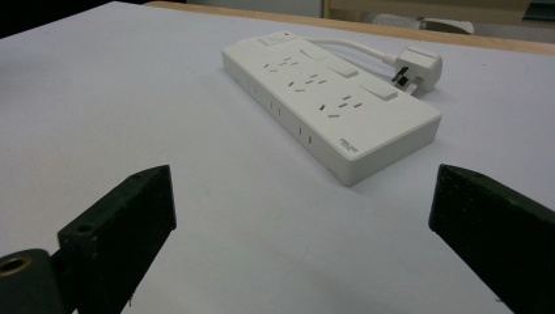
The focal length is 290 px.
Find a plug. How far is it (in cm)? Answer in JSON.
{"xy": [419, 63], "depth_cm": 24.3}
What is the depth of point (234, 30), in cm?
41.7
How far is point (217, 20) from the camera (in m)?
0.46
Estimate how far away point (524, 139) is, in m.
0.21
